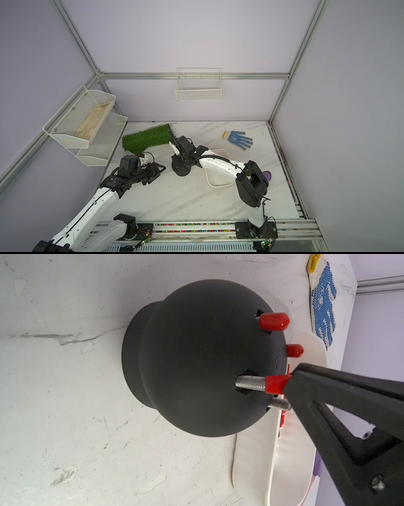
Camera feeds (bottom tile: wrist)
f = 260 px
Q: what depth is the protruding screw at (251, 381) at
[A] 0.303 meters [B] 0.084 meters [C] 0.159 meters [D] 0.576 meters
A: C
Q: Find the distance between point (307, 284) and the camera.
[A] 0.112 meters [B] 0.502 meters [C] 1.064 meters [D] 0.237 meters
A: B
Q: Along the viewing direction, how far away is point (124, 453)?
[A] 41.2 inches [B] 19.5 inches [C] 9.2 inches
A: C
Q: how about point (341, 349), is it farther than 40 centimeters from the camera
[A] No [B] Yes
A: B
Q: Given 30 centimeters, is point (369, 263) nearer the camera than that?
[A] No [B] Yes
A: A
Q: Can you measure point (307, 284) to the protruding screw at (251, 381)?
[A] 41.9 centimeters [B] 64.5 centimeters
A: A
